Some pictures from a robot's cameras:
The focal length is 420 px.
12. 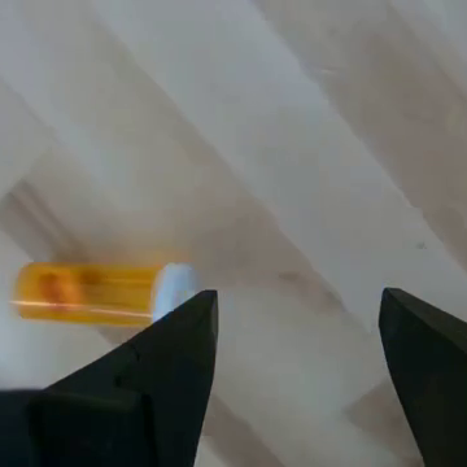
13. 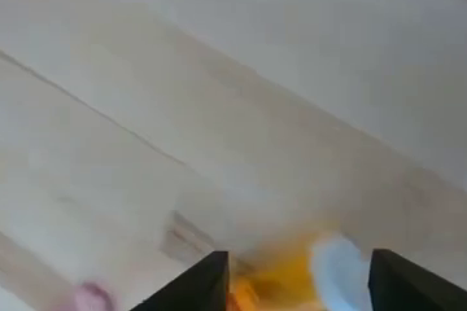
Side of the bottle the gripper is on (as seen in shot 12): right
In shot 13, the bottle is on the right.
